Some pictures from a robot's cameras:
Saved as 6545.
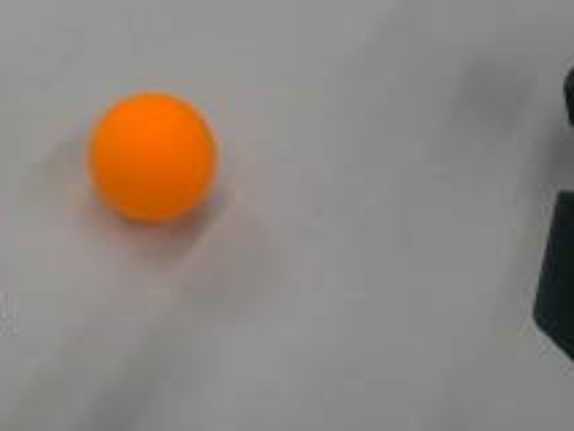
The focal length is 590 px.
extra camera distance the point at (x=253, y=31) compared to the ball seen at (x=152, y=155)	0.090 meters
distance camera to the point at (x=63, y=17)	0.231 meters
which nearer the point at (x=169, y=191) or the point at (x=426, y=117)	The point at (x=169, y=191)
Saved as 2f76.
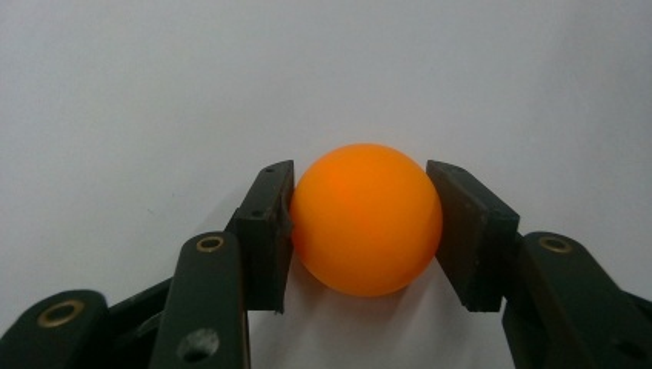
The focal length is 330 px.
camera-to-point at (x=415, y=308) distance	0.099 meters
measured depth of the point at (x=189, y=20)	0.165 meters
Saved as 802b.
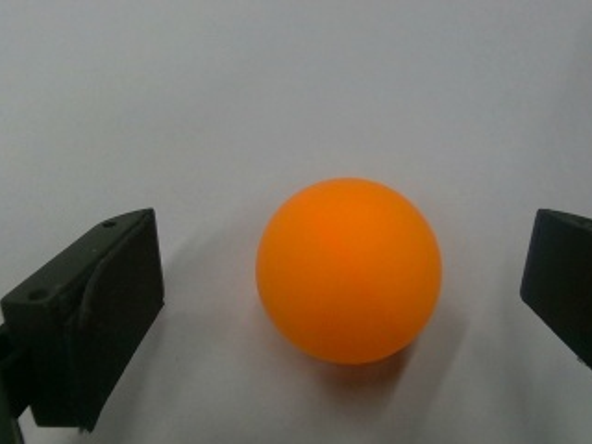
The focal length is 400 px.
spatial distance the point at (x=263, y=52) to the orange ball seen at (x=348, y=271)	0.109 meters
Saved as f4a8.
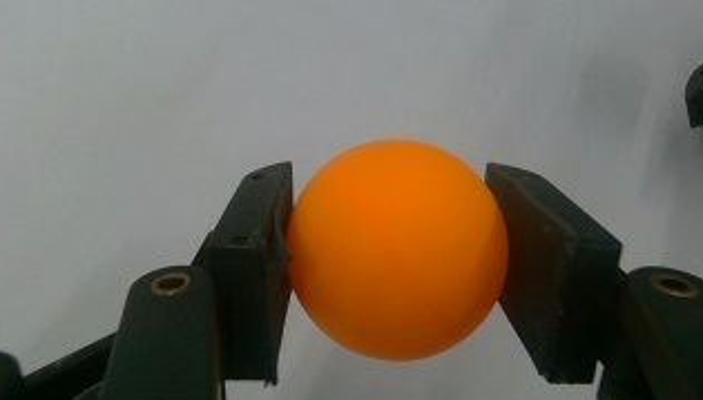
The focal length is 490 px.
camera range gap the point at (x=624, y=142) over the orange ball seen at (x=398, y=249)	0.128 meters
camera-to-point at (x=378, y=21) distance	0.229 meters
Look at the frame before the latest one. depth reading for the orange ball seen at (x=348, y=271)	0.075 meters
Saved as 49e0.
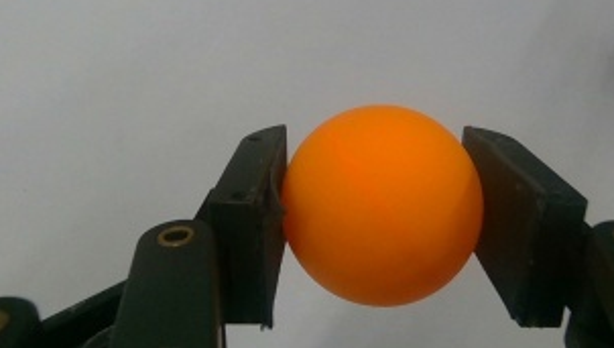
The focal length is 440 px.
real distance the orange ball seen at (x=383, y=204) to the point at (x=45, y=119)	0.215 meters
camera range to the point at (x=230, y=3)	0.276 meters
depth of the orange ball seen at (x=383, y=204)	0.082 meters
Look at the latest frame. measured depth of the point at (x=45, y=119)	0.233 meters
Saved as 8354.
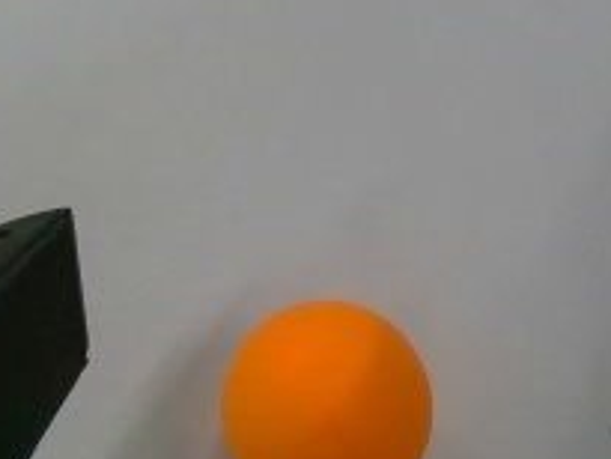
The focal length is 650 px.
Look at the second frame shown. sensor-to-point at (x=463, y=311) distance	0.098 meters
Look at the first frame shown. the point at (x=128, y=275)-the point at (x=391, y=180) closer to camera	The point at (x=128, y=275)
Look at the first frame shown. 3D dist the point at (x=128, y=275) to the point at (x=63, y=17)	0.120 meters
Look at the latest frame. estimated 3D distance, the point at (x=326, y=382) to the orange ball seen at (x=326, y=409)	0.004 meters
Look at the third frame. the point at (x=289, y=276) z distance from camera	0.078 meters
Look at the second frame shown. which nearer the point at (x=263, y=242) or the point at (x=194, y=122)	The point at (x=263, y=242)
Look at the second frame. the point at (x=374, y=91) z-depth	0.142 meters
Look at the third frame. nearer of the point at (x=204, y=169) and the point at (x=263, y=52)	The point at (x=204, y=169)
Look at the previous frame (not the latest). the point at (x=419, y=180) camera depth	0.084 meters
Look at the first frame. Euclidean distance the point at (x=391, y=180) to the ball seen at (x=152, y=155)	0.103 meters
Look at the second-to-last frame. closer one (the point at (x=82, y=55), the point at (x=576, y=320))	The point at (x=576, y=320)
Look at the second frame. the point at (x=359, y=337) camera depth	0.094 meters
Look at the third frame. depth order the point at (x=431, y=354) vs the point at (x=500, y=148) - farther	The point at (x=500, y=148)
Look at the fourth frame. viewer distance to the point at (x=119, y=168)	0.175 meters
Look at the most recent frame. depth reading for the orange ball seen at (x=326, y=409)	0.110 meters
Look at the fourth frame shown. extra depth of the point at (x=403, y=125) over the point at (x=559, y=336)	0.121 meters
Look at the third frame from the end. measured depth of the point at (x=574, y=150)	0.205 meters
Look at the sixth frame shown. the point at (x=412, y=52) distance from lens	0.213 meters
